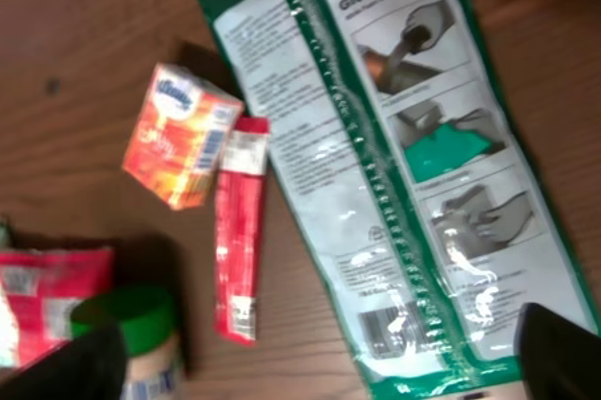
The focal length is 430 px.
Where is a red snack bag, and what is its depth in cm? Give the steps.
Pixel: (237, 197)
Edge pixels: (217, 229), (260, 231)
Size in the image = √((260 - 217)² + (231 - 229)²) = 43 px
Actual size ≈ 2.8 cm
Distance from the camera = focal length · actual size / size in the image = 430 · 2.8 / 43 = 28.0 cm
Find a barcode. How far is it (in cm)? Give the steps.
Pixel: (392, 330)
Edge pixels: (365, 339), (420, 323)
Size in the image = √((420 - 365)² + (339 - 323)²) = 57 px
Actual size ≈ 3.5 cm
Distance from the camera = focal length · actual size / size in the image = 430 · 3.5 / 57 = 26.4 cm
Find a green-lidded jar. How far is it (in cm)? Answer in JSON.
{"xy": [136, 307], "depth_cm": 27.9}
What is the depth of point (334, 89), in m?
0.235
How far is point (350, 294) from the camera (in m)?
0.258
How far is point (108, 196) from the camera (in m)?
0.315
